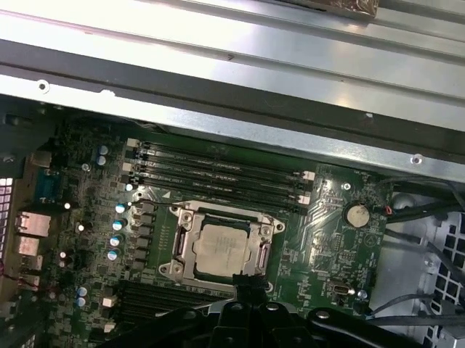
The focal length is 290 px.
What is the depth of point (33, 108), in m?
0.179
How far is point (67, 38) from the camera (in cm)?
26.9
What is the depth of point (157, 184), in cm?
25.3
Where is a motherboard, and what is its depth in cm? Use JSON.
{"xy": [160, 214], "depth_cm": 25.5}
